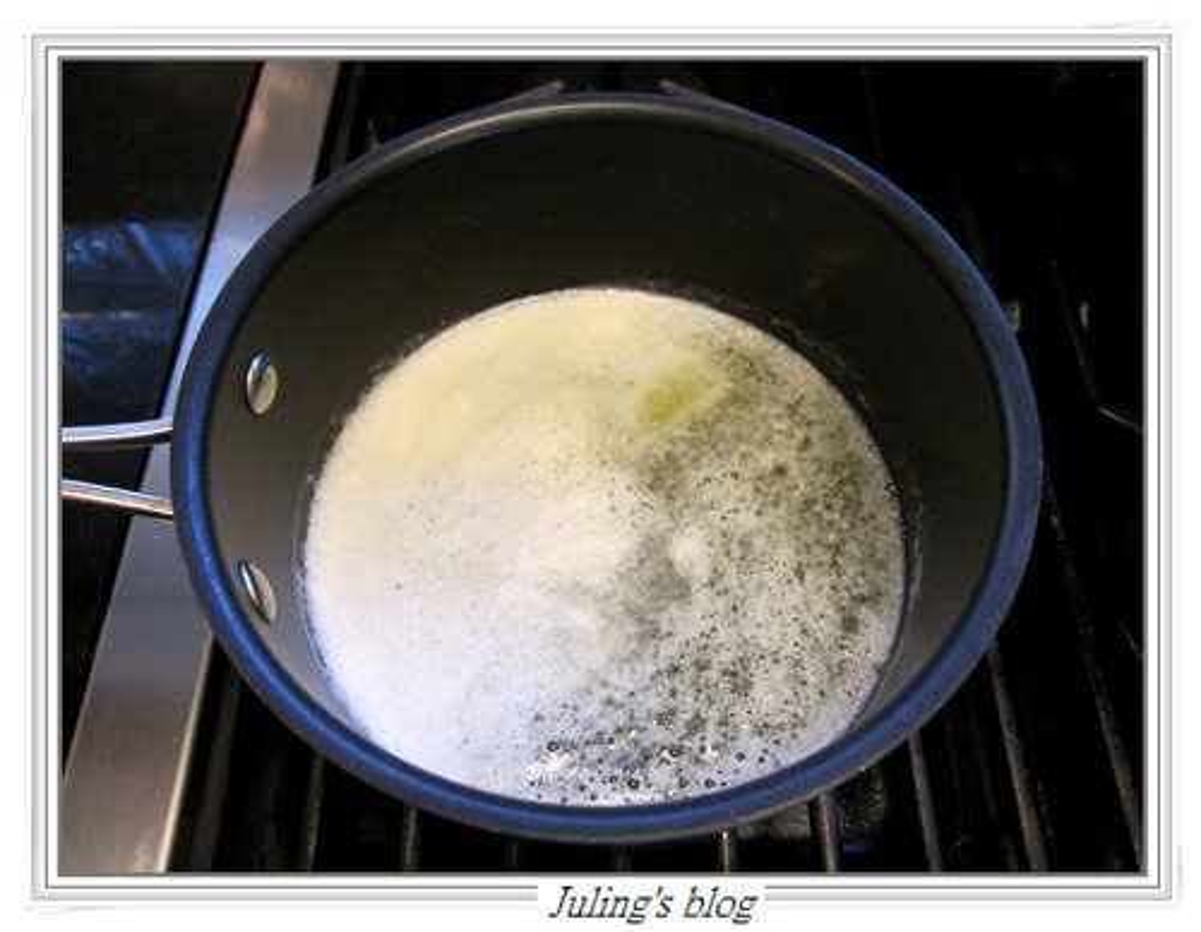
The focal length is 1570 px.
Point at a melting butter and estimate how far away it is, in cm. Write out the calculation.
Position in the image: (601, 553)
Edges: (308, 553), (899, 553)
Apparent size = 899 - 308 = 591 px
Physical size ≈ 15.3 cm
Depth = focal length × physical size / apparent size = 1570 × 15.3 / 591 = 40.6 cm
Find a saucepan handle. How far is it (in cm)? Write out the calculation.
Position in the image: (118, 443)
Edges: (97, 426), (150, 517)
Apparent size = √((150 - 97)² + (517 - 426)²) = 105 px
Physical size ≈ 2.3 cm
Depth = focal length × physical size / apparent size = 1570 × 2.3 / 105 = 34.4 cm
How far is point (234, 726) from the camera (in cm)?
37.6
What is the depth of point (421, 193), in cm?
38.9
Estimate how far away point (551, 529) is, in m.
0.410
